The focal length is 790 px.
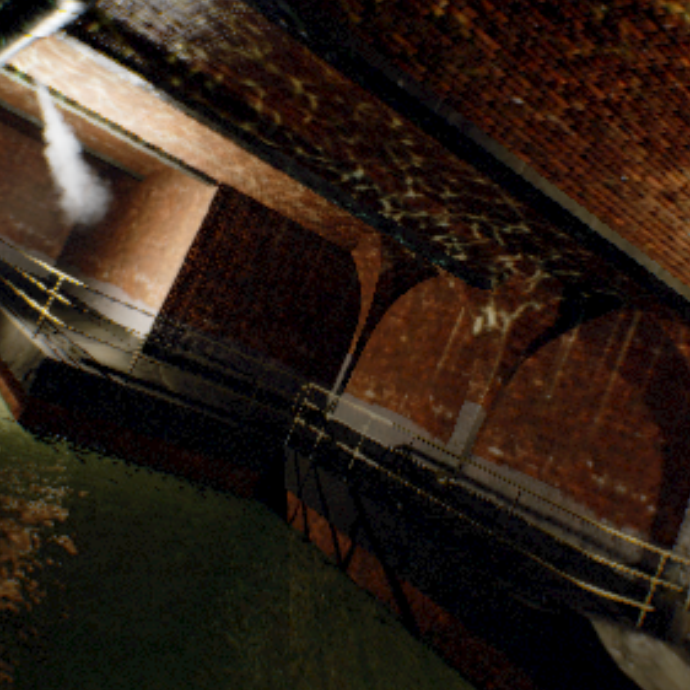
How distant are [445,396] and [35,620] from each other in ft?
28.1

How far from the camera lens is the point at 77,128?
19.0 m

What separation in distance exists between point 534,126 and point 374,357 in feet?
38.5

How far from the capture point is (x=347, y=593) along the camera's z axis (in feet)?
43.2

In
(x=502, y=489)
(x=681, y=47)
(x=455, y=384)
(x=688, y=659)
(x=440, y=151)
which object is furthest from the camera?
(x=455, y=384)

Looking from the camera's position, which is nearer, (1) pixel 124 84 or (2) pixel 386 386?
(1) pixel 124 84

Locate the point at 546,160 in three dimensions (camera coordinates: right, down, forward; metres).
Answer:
(2.03, -1.88, 7.75)

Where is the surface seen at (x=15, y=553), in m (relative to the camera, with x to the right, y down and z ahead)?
(-5.57, 3.46, 13.78)

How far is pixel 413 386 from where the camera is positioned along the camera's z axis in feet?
56.5

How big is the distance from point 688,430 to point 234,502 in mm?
8474

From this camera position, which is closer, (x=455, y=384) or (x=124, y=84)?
(x=124, y=84)

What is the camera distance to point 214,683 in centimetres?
1481

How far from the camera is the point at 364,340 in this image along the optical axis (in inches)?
751

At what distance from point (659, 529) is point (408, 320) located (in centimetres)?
780

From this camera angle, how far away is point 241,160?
600 inches

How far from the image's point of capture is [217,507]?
15.6 meters

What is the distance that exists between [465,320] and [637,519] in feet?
19.1

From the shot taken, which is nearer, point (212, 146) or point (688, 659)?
point (688, 659)

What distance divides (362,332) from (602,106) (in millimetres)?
12632

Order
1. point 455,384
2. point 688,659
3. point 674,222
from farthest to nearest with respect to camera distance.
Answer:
1. point 455,384
2. point 688,659
3. point 674,222

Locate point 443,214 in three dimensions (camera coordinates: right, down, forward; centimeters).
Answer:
(158, -212, 1238)

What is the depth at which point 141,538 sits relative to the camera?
14939 millimetres

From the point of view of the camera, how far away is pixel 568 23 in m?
5.64
